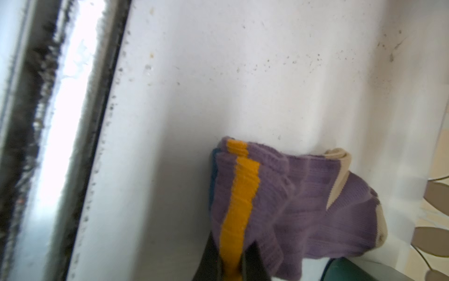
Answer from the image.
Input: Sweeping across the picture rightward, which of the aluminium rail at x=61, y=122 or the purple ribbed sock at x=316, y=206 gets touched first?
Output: The aluminium rail
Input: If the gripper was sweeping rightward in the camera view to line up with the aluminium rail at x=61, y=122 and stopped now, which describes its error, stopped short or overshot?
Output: Overshot
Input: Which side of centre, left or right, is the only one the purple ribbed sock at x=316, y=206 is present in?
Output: Right
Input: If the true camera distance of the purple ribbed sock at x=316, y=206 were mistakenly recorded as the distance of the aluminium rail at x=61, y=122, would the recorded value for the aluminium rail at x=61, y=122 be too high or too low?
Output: Too high
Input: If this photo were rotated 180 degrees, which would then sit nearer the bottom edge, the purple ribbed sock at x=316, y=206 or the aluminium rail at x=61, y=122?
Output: The aluminium rail
